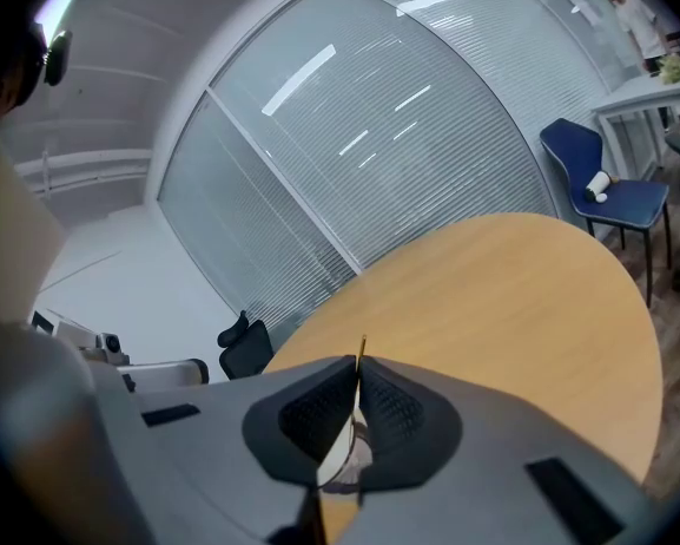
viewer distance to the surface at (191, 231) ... 1.162 metres
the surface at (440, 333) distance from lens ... 0.233 metres
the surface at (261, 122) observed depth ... 0.752 metres
